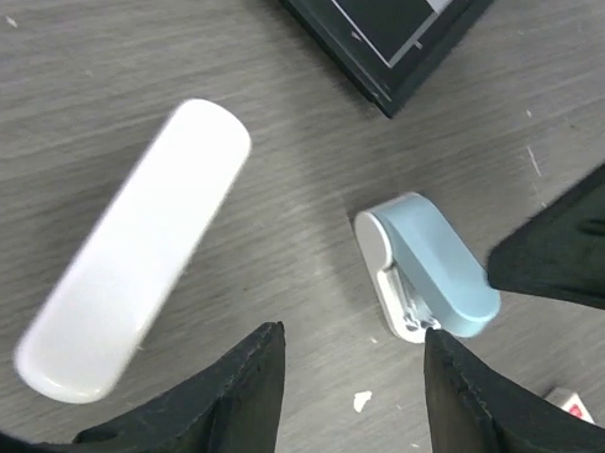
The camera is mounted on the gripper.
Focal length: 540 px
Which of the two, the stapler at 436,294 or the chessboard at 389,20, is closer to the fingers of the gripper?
The stapler.
